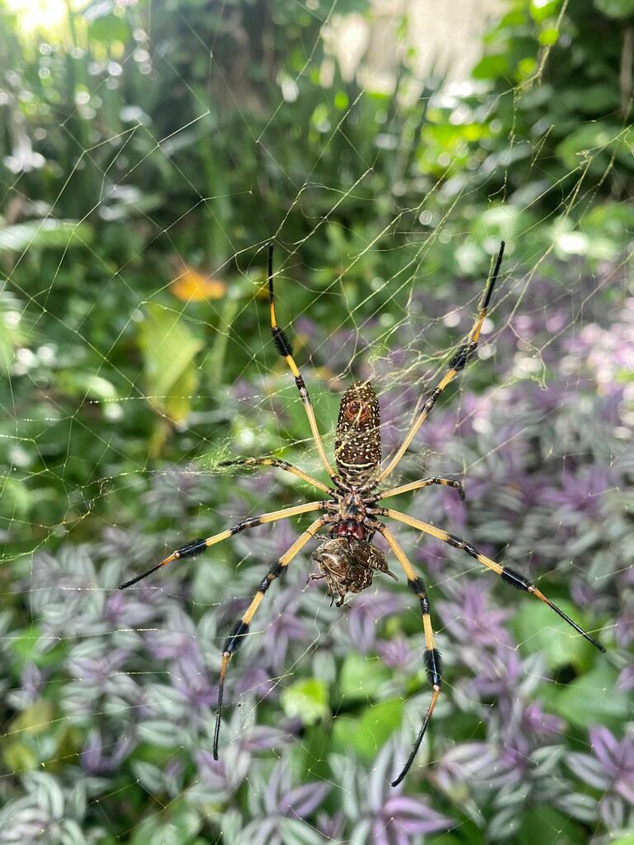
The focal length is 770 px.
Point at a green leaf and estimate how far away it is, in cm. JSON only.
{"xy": [169, 361], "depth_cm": 60.6}
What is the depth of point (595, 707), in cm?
38.5
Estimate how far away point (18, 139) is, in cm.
74.0
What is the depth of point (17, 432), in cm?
57.1
